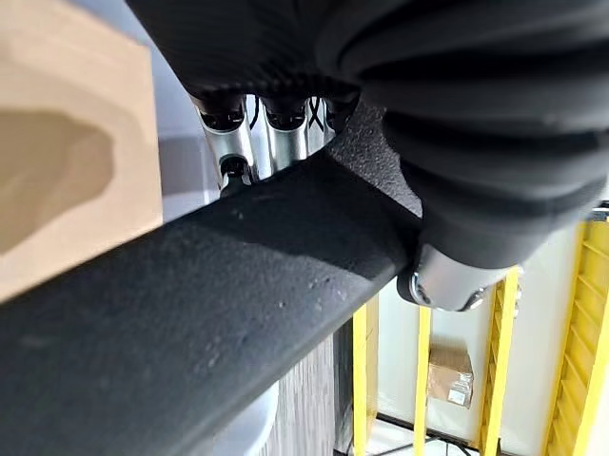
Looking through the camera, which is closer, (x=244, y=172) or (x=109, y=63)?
(x=244, y=172)

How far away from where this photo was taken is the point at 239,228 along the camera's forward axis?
89 mm

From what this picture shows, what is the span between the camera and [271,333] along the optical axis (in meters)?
0.077

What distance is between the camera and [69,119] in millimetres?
247

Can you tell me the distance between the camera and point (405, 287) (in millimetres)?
101

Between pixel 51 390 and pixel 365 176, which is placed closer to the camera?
pixel 51 390

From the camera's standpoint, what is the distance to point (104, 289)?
0.073 m

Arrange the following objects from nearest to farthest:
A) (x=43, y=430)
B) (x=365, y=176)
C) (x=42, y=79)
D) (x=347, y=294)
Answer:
(x=43, y=430)
(x=347, y=294)
(x=365, y=176)
(x=42, y=79)

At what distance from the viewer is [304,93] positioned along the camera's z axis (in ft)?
0.303

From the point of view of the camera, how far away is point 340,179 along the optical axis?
0.108 m

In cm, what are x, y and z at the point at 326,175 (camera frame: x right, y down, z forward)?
(0.6, -2.5, 10.7)

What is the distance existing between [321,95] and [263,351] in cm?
8.0

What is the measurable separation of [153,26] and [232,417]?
0.094 meters

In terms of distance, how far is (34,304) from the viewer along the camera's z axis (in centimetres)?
6.9

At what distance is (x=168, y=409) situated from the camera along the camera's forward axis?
0.064 meters

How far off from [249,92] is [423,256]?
0.244 feet

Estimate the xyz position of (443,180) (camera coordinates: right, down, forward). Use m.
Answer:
(0.028, -0.014, 0.062)

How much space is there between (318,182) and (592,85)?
0.073 meters

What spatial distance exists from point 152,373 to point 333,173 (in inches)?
3.22

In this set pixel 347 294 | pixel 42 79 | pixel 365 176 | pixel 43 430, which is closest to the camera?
pixel 43 430

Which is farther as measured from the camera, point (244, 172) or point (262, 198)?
point (244, 172)

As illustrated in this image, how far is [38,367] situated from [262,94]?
0.092 meters

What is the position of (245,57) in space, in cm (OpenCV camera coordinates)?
(-1.7, -4.8, 7.6)
